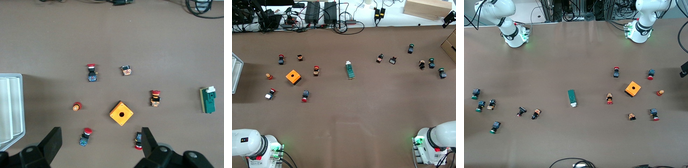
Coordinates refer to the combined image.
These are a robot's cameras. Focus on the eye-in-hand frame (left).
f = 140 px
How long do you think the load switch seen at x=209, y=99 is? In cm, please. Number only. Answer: 13.1
